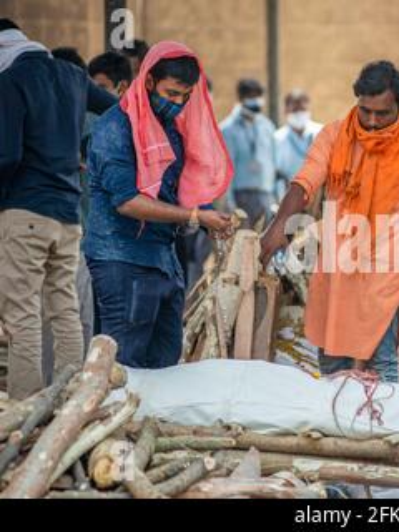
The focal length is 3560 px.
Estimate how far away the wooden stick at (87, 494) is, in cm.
1365.6
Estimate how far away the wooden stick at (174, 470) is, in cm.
1438.1
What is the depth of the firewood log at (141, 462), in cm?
1425.5
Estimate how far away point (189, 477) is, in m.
14.140
